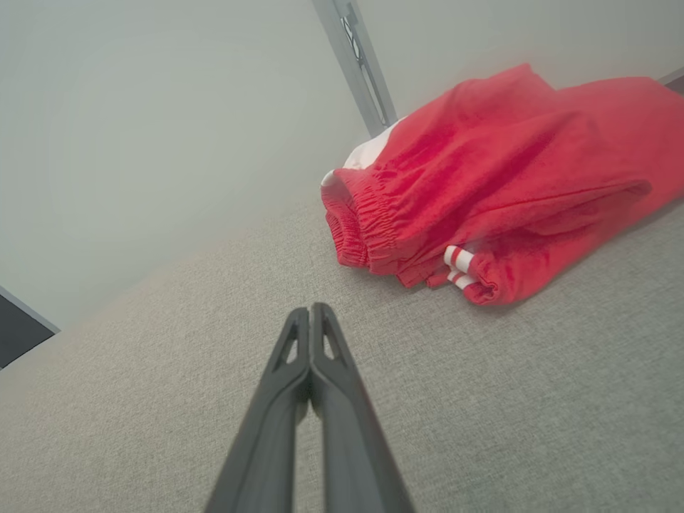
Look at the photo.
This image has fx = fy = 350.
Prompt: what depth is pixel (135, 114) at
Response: That's 60.0 centimetres.

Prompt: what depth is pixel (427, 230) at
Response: That's 21.2 centimetres.

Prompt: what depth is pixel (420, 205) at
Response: That's 21.4 centimetres.

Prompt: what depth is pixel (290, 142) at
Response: That's 69.0 centimetres.

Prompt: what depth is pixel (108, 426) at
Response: That's 27.7 centimetres.

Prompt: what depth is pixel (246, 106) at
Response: That's 63.8 centimetres.

